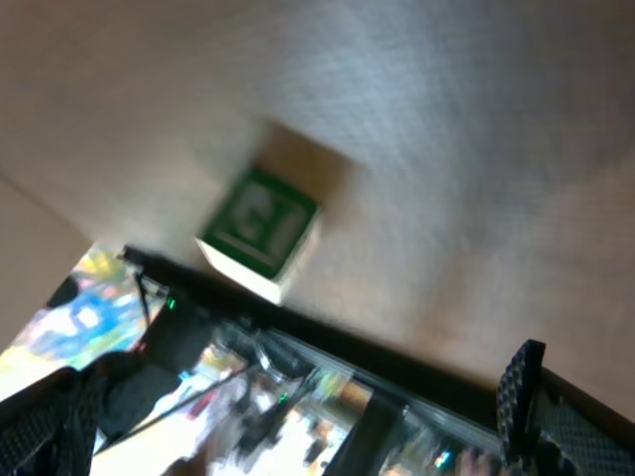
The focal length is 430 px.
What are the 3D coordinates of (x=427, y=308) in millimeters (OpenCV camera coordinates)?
(40, 26, 164)

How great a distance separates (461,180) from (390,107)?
2.1 cm

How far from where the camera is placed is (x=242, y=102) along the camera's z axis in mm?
100

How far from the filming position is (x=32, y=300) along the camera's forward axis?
660 mm

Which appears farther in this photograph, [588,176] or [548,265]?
[548,265]

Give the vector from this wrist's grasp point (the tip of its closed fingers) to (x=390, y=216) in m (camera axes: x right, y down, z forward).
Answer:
(0.028, -0.040, 0.019)

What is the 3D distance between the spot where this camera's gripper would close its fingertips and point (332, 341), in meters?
0.205

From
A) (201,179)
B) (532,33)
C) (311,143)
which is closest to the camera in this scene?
(532,33)

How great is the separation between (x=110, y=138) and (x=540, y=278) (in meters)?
0.171

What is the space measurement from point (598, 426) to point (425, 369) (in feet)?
0.606

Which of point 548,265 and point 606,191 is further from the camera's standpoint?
point 548,265

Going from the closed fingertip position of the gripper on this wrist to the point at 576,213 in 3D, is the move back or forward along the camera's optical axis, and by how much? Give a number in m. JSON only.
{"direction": "back", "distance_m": 0.017}

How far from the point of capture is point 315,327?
30.9 cm

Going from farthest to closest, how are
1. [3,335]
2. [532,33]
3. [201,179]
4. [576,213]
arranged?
[3,335] → [201,179] → [576,213] → [532,33]

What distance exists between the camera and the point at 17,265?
2.089 ft

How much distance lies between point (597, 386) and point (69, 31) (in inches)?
7.55

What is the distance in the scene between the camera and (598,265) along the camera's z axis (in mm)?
88

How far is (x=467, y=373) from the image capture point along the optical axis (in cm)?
21.5

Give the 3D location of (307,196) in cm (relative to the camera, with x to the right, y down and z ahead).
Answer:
(-0.3, -1.3, 12.9)

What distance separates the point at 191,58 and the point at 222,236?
0.172 ft

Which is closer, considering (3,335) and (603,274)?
(603,274)

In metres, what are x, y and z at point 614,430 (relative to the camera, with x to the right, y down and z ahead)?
(0.043, 0.028, 0.067)

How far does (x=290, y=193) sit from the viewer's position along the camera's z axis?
0.427 ft

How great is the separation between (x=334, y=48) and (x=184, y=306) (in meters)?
0.389

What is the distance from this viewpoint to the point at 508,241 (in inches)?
3.81

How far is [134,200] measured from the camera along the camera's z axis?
27.6 centimetres

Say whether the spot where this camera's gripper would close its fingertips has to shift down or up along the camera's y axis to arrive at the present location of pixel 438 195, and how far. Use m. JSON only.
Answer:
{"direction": "up", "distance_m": 0.044}
